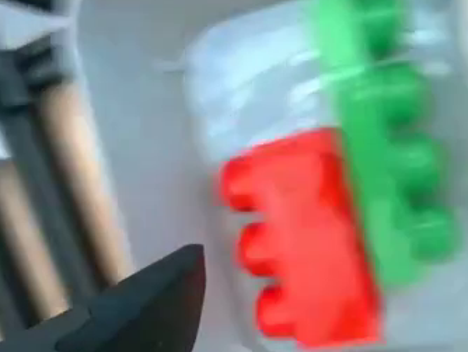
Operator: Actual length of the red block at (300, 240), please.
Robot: 9.7cm
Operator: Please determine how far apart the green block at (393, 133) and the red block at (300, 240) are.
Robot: 6.2cm
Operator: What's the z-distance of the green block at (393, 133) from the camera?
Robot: 18.5cm
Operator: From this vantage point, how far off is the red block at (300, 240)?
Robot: 20.4cm
